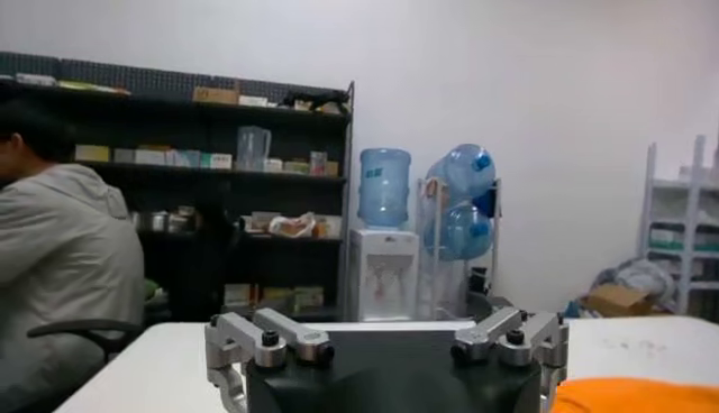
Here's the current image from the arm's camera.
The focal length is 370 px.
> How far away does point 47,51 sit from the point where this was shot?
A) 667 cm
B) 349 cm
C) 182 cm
C) 182 cm
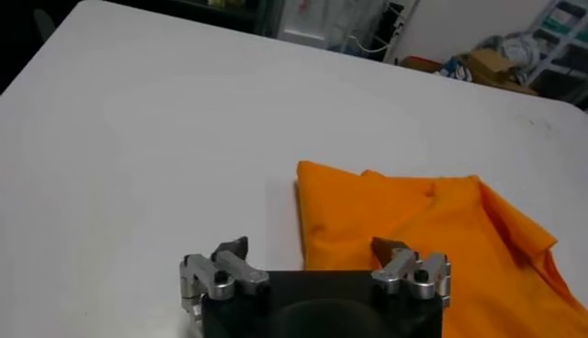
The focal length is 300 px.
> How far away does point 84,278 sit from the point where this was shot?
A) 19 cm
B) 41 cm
A) 19 cm
